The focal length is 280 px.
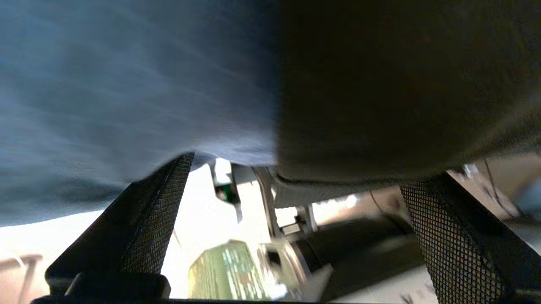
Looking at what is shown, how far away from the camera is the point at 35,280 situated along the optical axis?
38.12 inches

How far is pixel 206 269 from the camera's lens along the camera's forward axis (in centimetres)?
115.3

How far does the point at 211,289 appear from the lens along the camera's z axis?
106.4 centimetres
